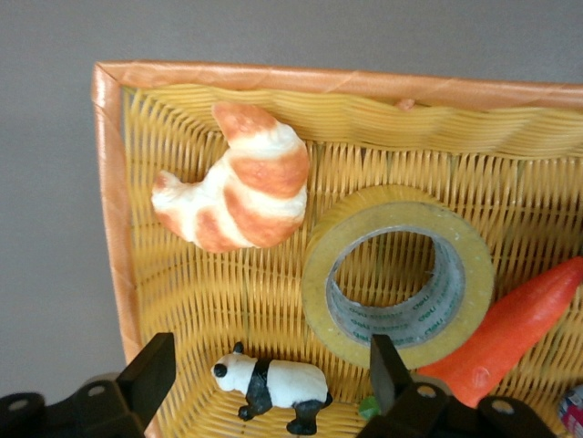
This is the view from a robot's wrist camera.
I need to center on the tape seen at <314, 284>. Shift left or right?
Right.

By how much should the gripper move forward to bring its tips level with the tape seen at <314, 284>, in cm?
5.1 centimeters.

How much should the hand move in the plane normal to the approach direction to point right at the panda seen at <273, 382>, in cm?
0.5 centimeters to the left, 6.4 centimeters down.

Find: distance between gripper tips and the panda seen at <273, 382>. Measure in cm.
11.0 centimeters.

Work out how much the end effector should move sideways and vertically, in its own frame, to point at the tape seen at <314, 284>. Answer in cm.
2.2 centimeters to the right, 2.1 centimeters up.

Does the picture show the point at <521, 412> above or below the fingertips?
Below.

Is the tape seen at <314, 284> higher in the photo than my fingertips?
Yes.

